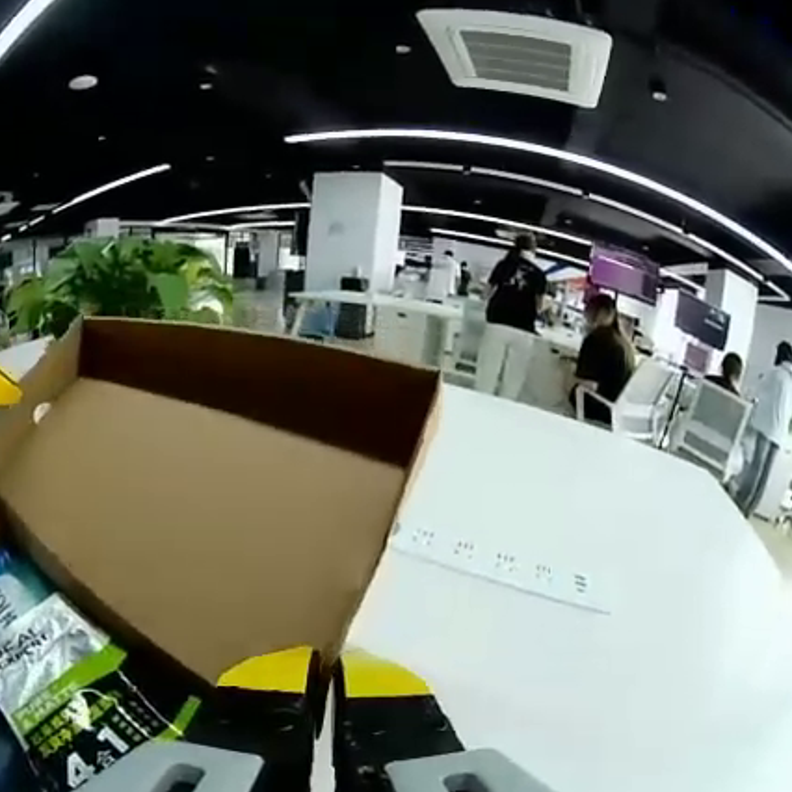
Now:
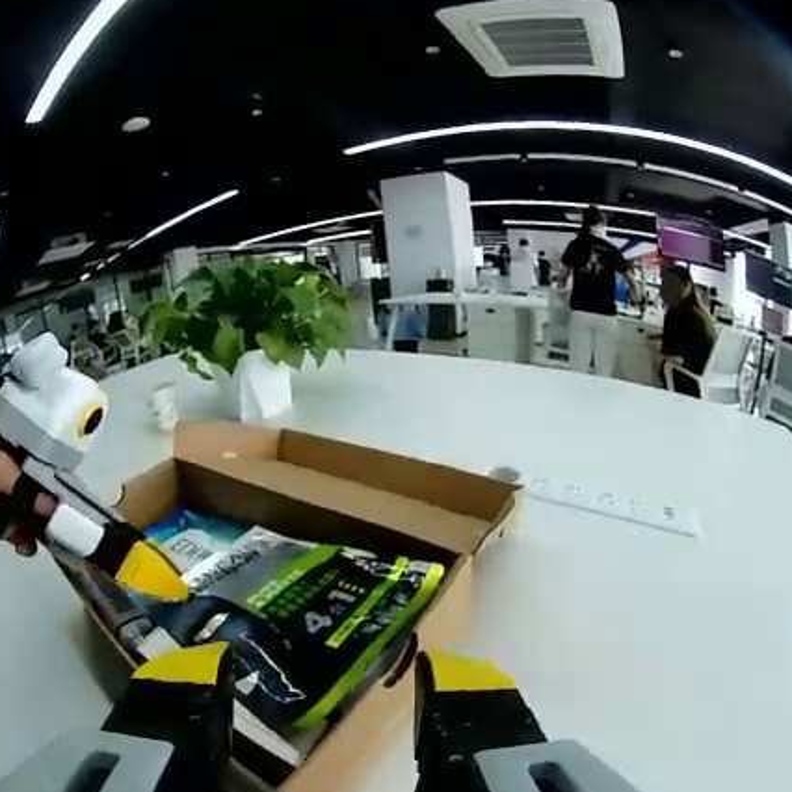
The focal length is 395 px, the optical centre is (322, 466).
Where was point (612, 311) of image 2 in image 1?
[529, 329]
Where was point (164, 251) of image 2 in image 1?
[87, 220]
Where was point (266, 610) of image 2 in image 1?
[30, 739]
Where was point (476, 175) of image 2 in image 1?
[414, 181]
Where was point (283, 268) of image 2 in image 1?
[166, 252]
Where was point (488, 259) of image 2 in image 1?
[408, 264]
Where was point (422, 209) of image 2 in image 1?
[351, 207]
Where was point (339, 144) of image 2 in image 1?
[280, 130]
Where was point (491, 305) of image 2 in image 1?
[404, 310]
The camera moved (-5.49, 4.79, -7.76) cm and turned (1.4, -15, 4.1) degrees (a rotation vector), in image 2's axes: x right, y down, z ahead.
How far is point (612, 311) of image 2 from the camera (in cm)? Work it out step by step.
Match in image 1: (529, 329)
Lens distortion: too large to triangulate
Depth ≈ 192.9 cm
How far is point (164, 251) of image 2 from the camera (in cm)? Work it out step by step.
Match in image 1: (87, 220)
Lens distortion: too large to triangulate
Depth ≈ 565.5 cm
